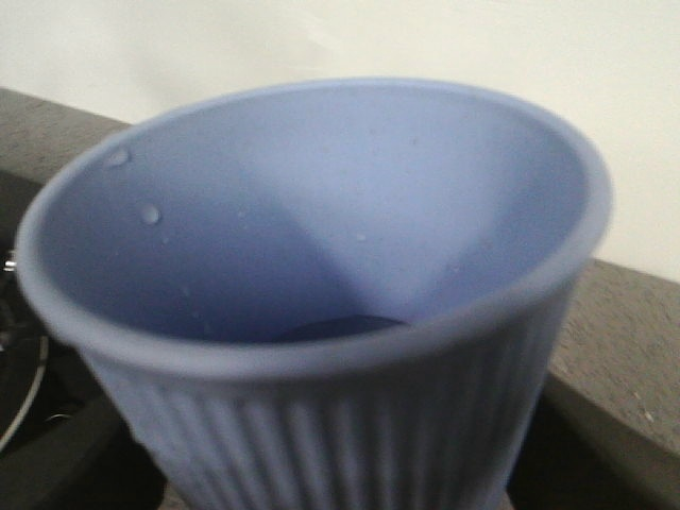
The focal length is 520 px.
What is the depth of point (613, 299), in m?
0.329
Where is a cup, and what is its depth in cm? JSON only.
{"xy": [319, 213], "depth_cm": 12.8}
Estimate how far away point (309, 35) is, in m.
0.338
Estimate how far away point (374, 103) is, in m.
0.113
